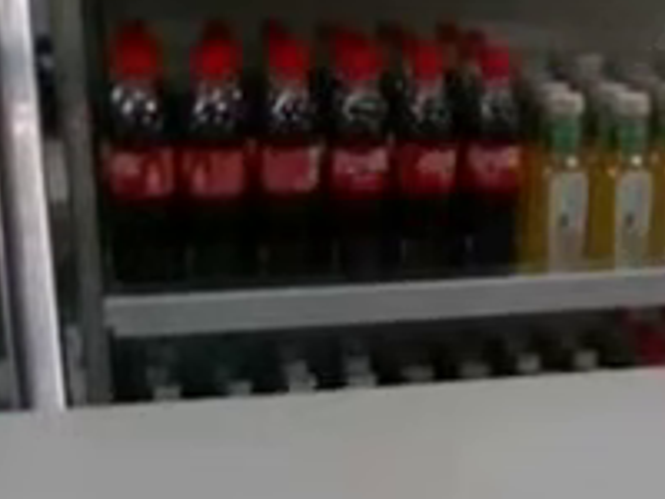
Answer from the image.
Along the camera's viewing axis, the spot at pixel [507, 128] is 1.14 metres out.
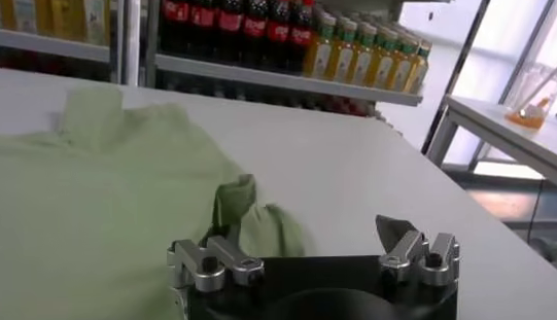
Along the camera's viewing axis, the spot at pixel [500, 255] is 0.32 metres out.
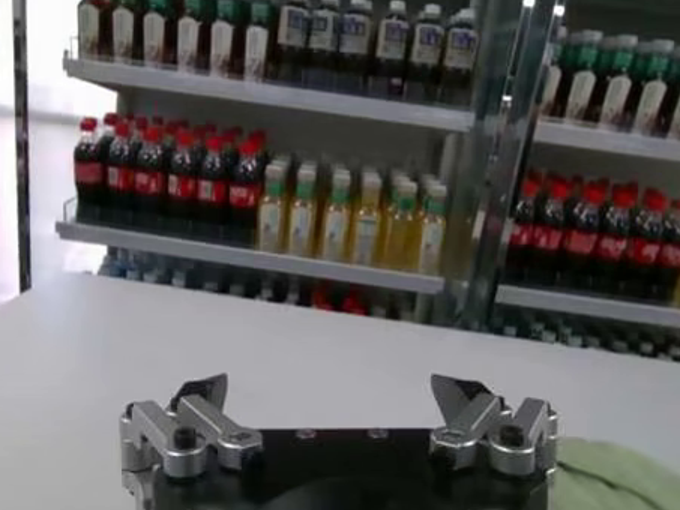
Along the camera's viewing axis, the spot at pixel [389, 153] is 1.43 metres out.
